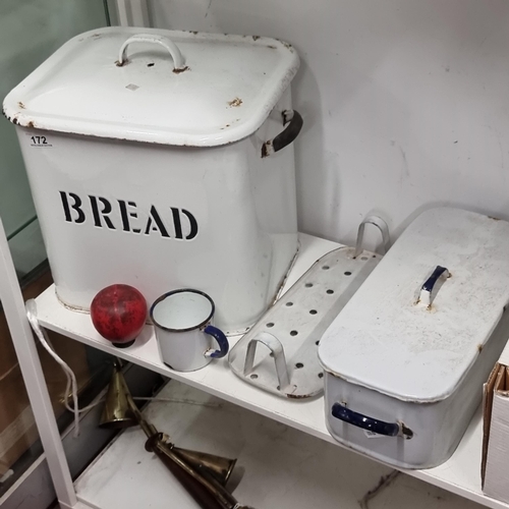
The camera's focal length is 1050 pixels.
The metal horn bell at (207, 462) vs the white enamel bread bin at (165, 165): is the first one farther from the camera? yep
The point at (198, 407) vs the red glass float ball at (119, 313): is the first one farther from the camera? yep
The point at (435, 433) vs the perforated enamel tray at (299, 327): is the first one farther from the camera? nope
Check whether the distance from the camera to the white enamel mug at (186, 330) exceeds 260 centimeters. nope
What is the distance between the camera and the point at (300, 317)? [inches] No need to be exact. Approximately 56 inches.
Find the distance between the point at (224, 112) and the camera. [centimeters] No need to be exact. Depth: 127 centimeters.
